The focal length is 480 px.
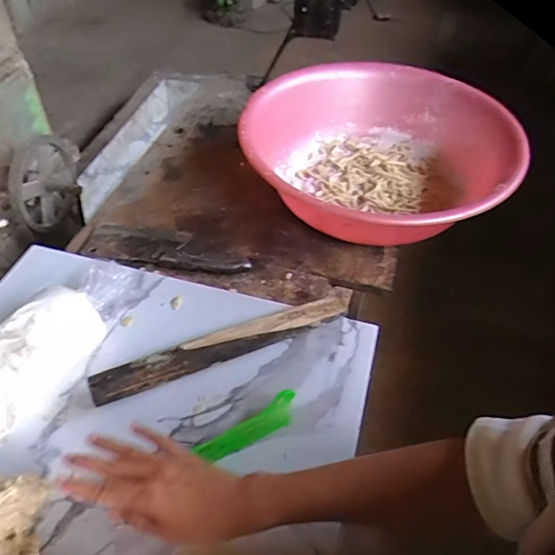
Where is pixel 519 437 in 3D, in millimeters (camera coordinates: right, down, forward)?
(179, 118, 352)

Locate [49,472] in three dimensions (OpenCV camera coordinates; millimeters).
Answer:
(-226, 193, 470)

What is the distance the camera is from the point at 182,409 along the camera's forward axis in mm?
518

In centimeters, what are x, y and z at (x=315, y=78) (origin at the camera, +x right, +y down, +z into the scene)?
(6.5, -34.5, 82.3)

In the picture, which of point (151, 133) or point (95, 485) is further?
point (151, 133)

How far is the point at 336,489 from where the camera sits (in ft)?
1.238

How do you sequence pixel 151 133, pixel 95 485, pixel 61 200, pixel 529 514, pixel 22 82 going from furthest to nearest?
pixel 151 133 > pixel 61 200 > pixel 22 82 > pixel 95 485 > pixel 529 514

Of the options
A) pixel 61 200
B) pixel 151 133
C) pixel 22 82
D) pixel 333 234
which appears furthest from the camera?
pixel 151 133

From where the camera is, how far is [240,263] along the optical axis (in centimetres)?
64.6

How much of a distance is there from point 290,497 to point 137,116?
2.088m

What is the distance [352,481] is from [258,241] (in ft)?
1.296

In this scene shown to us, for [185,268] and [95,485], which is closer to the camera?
[95,485]

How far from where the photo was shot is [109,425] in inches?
19.77

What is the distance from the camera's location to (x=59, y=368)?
0.547 m

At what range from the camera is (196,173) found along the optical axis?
2.664 feet

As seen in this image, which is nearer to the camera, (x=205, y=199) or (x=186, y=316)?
(x=186, y=316)

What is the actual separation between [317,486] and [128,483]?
15.5 centimetres

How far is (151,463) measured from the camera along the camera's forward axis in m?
0.405

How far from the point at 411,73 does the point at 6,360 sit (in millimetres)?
749

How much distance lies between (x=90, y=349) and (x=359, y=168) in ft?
1.665

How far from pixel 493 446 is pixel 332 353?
23.6cm

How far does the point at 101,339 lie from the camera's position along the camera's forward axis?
22.27 inches

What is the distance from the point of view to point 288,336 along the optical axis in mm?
566
